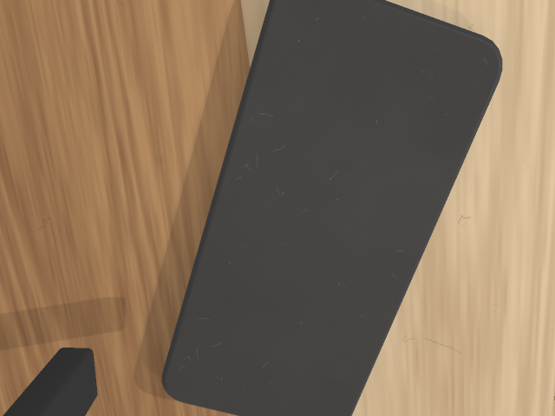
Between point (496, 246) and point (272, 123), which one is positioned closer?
point (272, 123)

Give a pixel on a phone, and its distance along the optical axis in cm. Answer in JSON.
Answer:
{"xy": [325, 203], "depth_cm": 15.4}

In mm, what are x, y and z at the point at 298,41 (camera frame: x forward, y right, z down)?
(139, 6, -50)

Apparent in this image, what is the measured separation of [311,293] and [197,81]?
0.082 meters

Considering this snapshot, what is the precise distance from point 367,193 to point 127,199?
8.2 cm

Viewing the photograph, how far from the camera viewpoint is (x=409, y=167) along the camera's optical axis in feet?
0.498

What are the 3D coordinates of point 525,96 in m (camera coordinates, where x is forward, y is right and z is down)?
(0.154, 0.083, -0.037)

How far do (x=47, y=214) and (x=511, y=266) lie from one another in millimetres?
169

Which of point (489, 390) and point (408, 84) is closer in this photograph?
point (408, 84)

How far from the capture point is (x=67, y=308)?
0.173m

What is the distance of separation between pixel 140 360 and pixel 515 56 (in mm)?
173

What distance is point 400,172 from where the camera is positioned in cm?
15.2

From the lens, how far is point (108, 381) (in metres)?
0.183

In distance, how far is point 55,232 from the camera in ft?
0.537

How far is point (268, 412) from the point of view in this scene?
0.587 ft

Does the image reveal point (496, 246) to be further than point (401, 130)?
Yes

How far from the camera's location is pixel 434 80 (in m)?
0.144

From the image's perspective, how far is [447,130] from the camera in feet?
0.487
